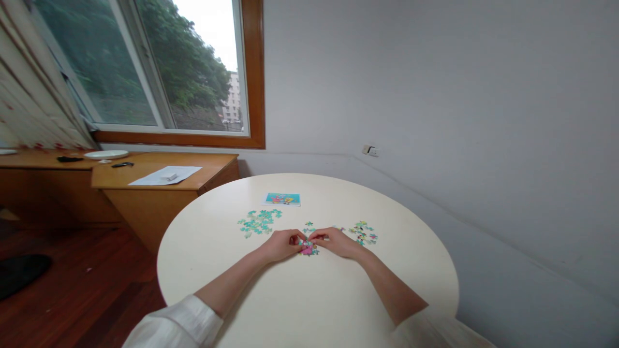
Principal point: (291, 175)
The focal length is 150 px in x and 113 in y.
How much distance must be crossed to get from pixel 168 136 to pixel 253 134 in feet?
2.45

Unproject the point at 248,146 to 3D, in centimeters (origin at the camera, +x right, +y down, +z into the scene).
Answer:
(-39.9, -35.7, 143.7)

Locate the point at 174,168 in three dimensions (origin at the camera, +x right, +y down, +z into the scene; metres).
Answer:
(-0.679, -0.052, 0.900)

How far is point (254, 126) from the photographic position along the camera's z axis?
134.7 cm

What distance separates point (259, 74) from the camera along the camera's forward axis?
3.709ft

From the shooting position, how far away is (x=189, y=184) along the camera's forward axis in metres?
0.75

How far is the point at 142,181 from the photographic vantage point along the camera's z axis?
74.1 cm

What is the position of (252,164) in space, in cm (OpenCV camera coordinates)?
(-38.0, -14.6, 151.8)

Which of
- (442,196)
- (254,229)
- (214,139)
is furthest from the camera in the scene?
(214,139)

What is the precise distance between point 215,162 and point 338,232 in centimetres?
106.6

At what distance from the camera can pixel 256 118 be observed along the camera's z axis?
1.30 metres

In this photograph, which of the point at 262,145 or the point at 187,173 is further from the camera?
the point at 262,145

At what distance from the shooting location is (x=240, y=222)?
0.46 meters

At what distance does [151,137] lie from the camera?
4.427 ft

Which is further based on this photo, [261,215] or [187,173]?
[187,173]

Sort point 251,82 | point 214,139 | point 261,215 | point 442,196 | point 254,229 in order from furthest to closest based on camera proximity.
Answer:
point 214,139 > point 251,82 > point 442,196 > point 261,215 > point 254,229

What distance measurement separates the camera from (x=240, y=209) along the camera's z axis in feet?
1.71

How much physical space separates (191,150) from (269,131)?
75.0cm

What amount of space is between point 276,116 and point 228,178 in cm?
77.7

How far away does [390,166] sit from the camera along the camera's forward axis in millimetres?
1012

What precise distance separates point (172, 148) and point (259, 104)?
944 mm

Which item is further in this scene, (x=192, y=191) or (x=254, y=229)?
(x=192, y=191)

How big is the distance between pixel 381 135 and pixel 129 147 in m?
2.14
